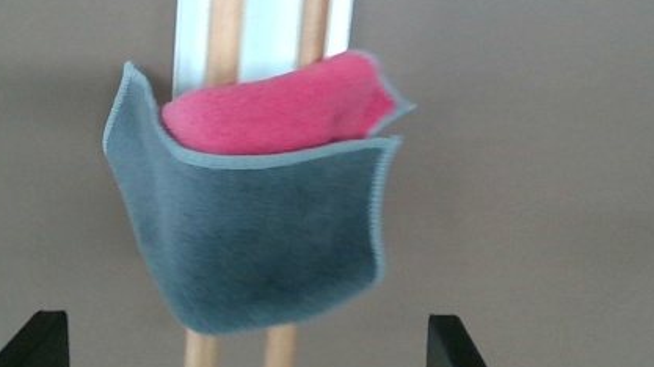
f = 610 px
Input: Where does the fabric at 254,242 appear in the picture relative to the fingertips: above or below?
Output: above
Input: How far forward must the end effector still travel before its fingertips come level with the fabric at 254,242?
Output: 106 millimeters
